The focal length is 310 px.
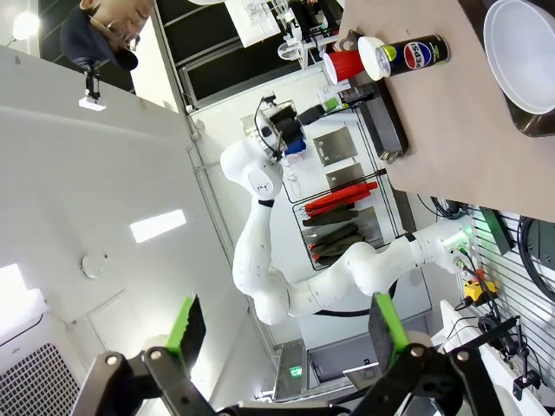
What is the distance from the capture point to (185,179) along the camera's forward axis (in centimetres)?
363.6

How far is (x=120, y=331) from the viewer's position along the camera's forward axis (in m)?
1.769

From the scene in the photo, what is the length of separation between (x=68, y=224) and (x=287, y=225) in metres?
3.207

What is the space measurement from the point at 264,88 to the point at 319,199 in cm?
170.6

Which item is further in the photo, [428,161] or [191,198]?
[191,198]

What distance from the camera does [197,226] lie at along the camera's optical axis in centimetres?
357.8

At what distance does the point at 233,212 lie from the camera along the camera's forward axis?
14.631 ft

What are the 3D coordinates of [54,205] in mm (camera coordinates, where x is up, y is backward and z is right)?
(54, -1528, -1360)

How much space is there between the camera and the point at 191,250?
10.641 feet

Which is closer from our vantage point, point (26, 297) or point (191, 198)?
point (26, 297)

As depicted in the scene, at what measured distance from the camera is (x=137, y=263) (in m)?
2.243

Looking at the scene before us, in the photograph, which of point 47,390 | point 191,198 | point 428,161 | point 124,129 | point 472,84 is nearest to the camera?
point 472,84

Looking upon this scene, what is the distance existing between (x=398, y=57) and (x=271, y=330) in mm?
4990

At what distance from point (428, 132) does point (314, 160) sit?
12.031 feet

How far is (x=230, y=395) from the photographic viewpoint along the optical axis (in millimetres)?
2829

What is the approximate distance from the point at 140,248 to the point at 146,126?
1.387 metres

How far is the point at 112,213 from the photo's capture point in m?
2.102

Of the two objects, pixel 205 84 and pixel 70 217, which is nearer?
pixel 70 217

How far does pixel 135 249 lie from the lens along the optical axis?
2285 millimetres

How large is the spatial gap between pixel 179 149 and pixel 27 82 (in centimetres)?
232.6

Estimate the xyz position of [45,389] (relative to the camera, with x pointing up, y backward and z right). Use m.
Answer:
(-0.822, -1.002, -1.113)

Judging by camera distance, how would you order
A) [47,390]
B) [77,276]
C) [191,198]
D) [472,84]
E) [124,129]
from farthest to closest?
1. [191,198]
2. [124,129]
3. [77,276]
4. [47,390]
5. [472,84]

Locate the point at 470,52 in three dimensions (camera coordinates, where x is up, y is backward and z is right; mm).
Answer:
(232, -349, 268)
